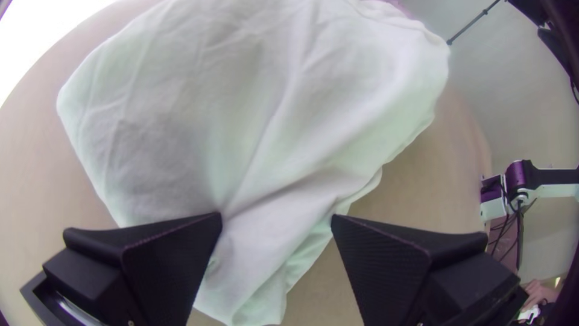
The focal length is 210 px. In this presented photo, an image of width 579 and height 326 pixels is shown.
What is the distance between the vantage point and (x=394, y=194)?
0.154 meters

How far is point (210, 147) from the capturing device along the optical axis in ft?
0.324

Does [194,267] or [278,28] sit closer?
[194,267]

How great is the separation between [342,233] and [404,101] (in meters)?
0.098

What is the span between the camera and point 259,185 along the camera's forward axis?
0.104 meters

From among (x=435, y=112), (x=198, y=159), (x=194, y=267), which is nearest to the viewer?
(x=194, y=267)

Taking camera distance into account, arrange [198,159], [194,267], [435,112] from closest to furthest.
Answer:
[194,267]
[198,159]
[435,112]

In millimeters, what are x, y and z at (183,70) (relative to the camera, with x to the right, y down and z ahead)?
(-47, -49, 91)

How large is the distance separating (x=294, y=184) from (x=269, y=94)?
49 millimetres

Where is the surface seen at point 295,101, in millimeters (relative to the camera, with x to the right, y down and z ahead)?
(11, -35, 106)

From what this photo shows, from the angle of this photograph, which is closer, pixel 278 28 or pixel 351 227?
pixel 351 227

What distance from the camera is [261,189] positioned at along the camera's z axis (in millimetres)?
104

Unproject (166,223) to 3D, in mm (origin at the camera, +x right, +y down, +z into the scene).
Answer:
(-41, 21, 69)

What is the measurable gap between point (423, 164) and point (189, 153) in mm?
213

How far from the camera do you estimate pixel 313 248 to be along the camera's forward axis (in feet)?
0.369

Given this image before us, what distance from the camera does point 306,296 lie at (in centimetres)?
11.3

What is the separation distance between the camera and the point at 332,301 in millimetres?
117

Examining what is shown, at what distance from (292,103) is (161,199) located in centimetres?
8.2

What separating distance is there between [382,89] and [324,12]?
7.0 centimetres

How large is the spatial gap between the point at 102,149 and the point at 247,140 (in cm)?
7.7

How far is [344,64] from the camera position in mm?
114

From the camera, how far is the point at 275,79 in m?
0.106

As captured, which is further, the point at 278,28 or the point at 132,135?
the point at 278,28
